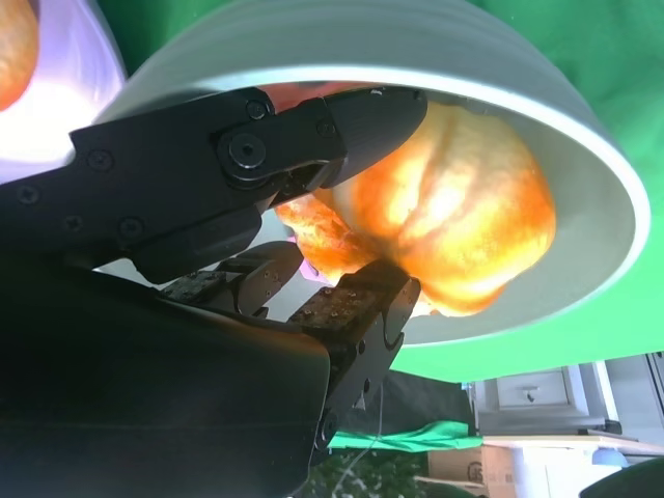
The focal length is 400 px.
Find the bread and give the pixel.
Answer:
[466,209]

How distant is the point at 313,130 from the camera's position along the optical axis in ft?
0.27

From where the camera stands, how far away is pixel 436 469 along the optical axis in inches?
78.86

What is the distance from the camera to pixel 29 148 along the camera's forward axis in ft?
0.74

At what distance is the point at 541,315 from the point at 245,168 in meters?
0.16

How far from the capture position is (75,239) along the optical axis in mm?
64

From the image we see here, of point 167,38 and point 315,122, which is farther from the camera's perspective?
point 167,38

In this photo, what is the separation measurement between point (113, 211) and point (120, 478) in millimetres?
40

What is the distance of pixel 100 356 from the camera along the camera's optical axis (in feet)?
0.17

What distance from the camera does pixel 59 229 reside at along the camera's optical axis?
0.06 metres

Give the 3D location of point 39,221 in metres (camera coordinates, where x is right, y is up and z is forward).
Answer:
(-0.046, 0.004, 0.062)

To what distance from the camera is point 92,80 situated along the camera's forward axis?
0.607ft

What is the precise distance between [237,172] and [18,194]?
34 millimetres

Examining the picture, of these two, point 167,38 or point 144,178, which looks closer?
point 144,178

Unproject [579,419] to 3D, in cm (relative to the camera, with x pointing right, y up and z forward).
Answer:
(107.7, -76.4, 177.3)

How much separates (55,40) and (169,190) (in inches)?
6.08

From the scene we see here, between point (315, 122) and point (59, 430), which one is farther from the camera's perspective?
point (315, 122)

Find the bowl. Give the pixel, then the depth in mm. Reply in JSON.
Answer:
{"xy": [581, 136], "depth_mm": 88}

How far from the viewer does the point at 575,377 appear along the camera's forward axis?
181.8 centimetres
